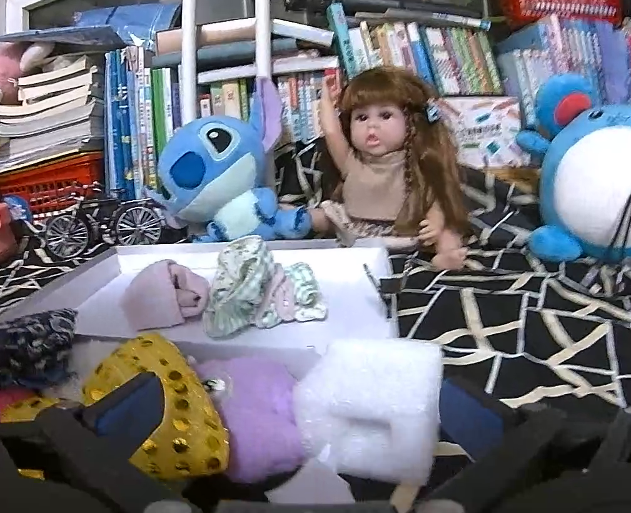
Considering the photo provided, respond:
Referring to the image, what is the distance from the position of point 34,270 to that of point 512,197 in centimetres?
62.7

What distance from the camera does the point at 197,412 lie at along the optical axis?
0.567 ft

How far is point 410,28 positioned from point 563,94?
0.811 ft

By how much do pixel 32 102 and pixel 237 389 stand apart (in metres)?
0.64

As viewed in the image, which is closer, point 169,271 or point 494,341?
point 494,341

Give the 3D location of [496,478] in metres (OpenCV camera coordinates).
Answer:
(0.029, 0.035, 0.063)

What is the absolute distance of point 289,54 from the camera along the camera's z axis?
1.967ft

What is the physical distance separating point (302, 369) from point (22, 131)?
1.994 ft

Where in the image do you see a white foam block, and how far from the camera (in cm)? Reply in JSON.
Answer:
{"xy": [370, 405], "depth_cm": 19.2}

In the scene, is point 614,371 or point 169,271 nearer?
point 614,371

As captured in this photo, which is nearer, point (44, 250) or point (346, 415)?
point (346, 415)

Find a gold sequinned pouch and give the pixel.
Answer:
(168, 421)

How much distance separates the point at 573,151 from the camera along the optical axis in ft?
1.43

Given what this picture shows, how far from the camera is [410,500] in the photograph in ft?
0.59

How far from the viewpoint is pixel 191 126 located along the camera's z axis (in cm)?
52.7

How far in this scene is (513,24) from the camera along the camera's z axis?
0.61 metres

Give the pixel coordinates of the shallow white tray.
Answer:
(381, 269)

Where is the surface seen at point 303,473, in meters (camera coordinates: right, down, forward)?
(-0.005, 0.098, 0.196)

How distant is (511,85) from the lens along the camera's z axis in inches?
23.20

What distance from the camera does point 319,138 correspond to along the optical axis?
585 millimetres
